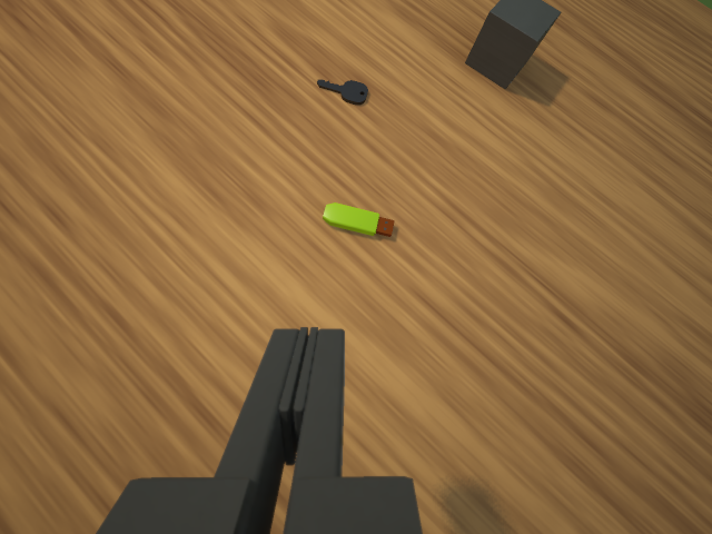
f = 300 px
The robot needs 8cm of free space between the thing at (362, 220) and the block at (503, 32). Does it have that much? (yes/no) yes
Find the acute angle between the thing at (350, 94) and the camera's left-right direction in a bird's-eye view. 15 degrees
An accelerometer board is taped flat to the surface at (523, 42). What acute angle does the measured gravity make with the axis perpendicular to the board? 90 degrees
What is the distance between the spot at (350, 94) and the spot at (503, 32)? 13cm
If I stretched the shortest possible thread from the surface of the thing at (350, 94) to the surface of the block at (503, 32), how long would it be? 10cm
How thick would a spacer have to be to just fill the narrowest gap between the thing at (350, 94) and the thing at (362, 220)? 10cm
